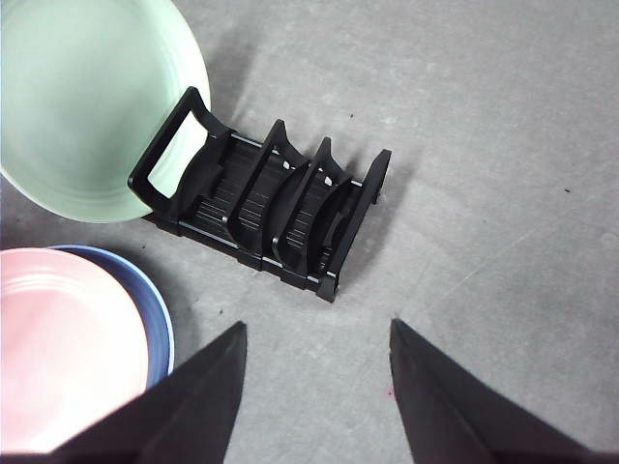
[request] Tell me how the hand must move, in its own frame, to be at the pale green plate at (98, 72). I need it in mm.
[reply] left 174 millimetres, then up 64 millimetres, then forward 265 millimetres
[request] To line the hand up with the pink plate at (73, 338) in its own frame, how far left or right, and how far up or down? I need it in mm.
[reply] left 206 millimetres, then down 148 millimetres
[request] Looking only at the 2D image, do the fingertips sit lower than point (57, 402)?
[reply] no
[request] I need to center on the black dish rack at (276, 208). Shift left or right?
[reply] left
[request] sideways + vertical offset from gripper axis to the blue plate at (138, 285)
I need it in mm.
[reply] left 153 millimetres, then down 107 millimetres
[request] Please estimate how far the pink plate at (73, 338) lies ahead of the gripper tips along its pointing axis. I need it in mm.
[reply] 209 millimetres
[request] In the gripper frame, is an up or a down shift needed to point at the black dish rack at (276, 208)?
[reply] down
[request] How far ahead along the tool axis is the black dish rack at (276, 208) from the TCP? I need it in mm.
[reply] 253 millimetres
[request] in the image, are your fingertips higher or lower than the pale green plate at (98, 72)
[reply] lower
